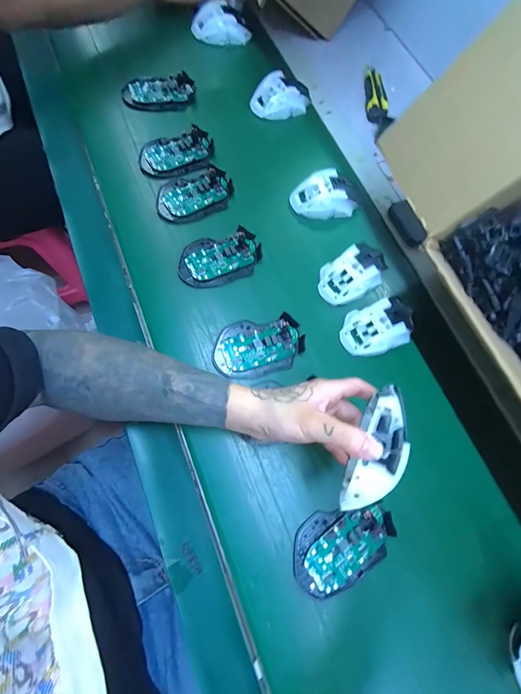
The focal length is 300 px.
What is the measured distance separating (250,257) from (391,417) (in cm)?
28.2

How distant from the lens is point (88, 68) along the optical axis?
504 mm

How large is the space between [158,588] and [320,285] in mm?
450

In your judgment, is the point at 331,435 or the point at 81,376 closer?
the point at 331,435

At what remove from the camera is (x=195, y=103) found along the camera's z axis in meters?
0.514

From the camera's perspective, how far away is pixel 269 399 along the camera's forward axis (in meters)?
0.277

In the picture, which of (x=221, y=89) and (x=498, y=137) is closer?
(x=498, y=137)

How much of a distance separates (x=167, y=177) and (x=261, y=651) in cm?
59.6

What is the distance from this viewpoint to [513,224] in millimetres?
304

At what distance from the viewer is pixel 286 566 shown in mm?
310

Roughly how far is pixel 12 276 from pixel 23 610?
1.552ft

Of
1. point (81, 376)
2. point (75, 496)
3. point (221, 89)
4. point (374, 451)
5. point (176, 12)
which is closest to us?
point (374, 451)

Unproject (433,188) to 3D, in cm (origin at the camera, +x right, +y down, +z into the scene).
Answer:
(21.7, -19.8, 37.2)

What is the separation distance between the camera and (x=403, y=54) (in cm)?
70.3

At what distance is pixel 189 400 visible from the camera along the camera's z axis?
28.6 cm

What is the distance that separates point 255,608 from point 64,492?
12.05 inches

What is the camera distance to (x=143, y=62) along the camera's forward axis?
1.935ft

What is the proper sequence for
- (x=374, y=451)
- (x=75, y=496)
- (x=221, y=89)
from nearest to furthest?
(x=374, y=451) → (x=75, y=496) → (x=221, y=89)

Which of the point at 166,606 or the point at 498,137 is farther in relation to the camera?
the point at 166,606

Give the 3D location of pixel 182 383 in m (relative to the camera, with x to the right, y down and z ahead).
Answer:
(-0.076, 0.035, 0.287)

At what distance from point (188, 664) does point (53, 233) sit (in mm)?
877

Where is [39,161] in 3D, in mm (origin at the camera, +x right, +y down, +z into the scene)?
(-478, -400, 642)

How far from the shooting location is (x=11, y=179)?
2.219ft
